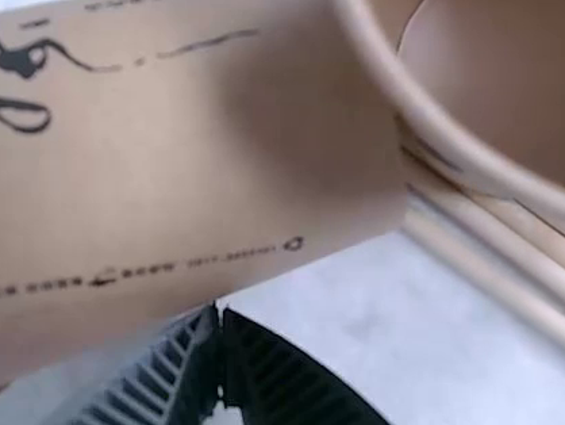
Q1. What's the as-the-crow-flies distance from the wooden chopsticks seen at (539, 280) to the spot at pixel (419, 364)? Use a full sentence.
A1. The real-world distance between the wooden chopsticks seen at (539, 280) and the spot at pixel (419, 364) is approximately 30 mm.

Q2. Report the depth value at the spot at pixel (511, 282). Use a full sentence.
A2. The picture puts the spot at pixel (511, 282) at a depth of 131 mm.

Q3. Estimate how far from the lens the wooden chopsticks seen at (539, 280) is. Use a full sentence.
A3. Seen from the camera, the wooden chopsticks seen at (539, 280) lie at a depth of 130 mm.

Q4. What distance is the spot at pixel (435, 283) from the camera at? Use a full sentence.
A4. In this image, the depth of the spot at pixel (435, 283) is roughly 132 mm.

